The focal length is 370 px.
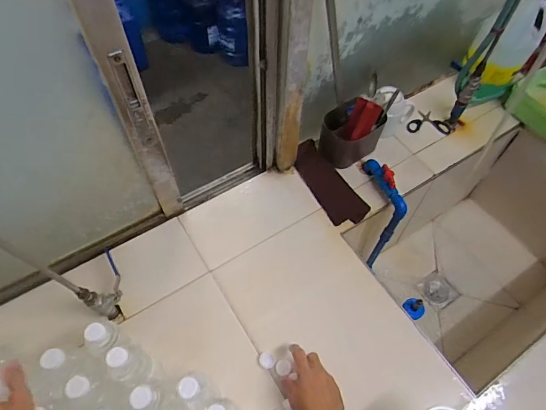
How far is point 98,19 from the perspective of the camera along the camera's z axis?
472 millimetres

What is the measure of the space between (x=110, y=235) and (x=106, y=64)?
39.8 centimetres

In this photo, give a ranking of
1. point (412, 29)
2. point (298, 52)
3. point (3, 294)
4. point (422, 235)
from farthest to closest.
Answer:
point (422, 235) → point (412, 29) → point (3, 294) → point (298, 52)

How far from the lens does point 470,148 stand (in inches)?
43.30

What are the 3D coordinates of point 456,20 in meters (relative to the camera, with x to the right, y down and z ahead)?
(0.484, -0.484, 0.976)

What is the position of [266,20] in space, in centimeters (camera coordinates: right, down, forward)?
(-1.1, -31.4, 63.4)

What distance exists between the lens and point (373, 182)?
0.907 metres

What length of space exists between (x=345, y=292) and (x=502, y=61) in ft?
2.496

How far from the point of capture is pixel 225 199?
2.937 feet

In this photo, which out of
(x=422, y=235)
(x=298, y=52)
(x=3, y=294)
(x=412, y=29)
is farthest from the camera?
(x=422, y=235)

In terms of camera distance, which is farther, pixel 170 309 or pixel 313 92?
pixel 313 92

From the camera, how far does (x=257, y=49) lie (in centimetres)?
69.7

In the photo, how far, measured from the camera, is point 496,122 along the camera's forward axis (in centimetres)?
101.3

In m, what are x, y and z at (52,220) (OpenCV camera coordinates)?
(-0.405, 0.028, 0.681)

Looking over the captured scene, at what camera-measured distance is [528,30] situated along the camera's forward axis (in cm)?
92.9

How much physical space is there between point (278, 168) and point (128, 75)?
452mm

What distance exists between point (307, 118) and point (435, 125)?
38.4 cm

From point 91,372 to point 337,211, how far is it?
0.606 m

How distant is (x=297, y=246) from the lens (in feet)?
2.904

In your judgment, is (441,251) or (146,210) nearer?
(146,210)

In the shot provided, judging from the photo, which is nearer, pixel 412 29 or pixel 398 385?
pixel 398 385

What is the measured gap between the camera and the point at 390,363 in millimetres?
724

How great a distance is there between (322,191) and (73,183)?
0.561 meters
